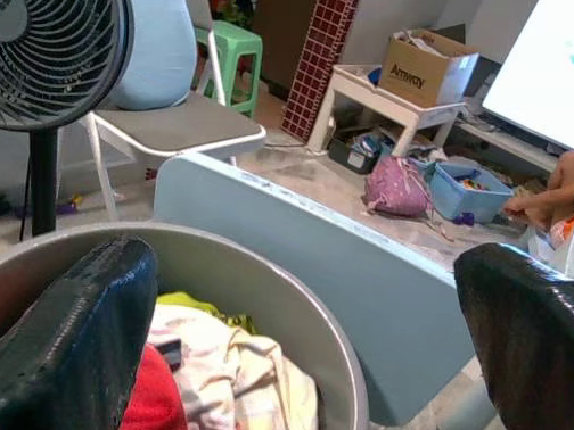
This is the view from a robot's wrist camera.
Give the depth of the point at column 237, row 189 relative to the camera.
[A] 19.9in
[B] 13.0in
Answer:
A
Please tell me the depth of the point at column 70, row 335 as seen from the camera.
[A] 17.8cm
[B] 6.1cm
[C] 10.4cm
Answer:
B
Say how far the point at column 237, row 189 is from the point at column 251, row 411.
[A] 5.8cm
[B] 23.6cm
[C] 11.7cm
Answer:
B
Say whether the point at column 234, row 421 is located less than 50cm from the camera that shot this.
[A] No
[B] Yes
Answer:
B
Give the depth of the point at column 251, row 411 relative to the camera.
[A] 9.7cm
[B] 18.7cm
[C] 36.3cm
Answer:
C
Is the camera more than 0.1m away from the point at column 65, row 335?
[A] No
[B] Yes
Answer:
A
